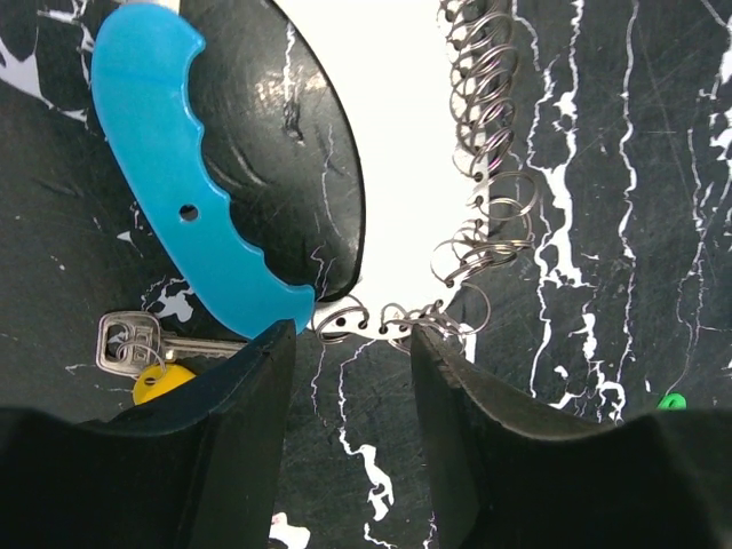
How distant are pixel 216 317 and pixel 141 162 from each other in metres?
0.057

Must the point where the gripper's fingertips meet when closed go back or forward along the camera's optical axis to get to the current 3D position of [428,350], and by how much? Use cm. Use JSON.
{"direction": "back", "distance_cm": 3.6}

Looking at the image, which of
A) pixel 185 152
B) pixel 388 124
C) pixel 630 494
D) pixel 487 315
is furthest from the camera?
pixel 487 315

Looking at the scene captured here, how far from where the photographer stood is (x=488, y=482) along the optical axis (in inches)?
2.46

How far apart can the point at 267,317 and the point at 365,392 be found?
0.206 ft

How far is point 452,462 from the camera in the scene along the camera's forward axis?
84 mm

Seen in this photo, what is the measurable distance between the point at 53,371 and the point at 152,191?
0.251 feet

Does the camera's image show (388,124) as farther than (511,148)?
No

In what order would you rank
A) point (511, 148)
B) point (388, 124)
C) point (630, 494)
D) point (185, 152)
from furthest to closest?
point (511, 148)
point (388, 124)
point (185, 152)
point (630, 494)

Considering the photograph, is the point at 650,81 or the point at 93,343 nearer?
the point at 93,343

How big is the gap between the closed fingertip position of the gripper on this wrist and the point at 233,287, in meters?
0.045

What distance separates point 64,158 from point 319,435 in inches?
5.71

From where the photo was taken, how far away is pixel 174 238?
0.475 ft

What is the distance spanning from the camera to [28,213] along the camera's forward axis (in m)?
0.137

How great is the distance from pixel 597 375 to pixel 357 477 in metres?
0.141

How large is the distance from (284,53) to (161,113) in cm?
4.3

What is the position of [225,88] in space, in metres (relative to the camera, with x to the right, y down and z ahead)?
(-0.042, -0.060, 0.141)

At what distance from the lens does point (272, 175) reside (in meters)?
0.155

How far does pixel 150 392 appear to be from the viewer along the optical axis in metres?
0.164

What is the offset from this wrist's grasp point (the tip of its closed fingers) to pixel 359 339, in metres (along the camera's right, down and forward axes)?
(0.003, 0.007, 0.040)

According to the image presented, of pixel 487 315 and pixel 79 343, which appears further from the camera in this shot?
pixel 487 315

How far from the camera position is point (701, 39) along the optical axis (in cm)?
18.7

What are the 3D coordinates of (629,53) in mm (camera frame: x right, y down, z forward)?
(110, -91, 179)

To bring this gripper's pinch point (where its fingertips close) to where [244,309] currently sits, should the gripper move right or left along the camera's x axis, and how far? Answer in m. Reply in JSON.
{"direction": "left", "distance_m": 0.039}

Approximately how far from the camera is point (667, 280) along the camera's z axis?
0.233 m

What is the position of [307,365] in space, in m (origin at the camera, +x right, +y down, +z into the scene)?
(-0.021, 0.036, 0.186)

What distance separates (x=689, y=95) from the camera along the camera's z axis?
19.5cm
